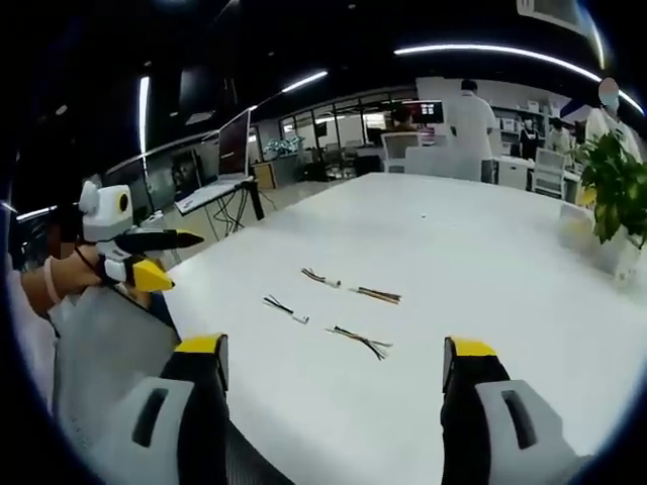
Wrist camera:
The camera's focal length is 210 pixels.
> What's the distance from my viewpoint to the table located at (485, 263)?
32.2 cm
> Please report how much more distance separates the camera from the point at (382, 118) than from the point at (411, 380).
404.7 cm
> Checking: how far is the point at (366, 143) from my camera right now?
455.4 cm
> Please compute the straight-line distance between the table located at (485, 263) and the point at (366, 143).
489.3 cm
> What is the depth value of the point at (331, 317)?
28.5 cm
